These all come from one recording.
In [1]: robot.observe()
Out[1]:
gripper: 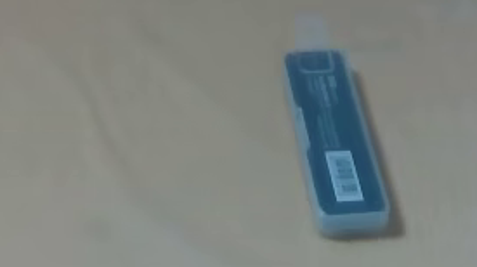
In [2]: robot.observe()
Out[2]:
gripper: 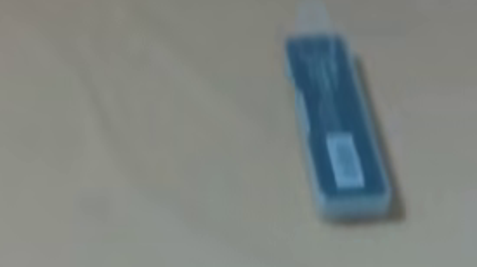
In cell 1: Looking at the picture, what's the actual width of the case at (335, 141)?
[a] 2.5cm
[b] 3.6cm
[b]
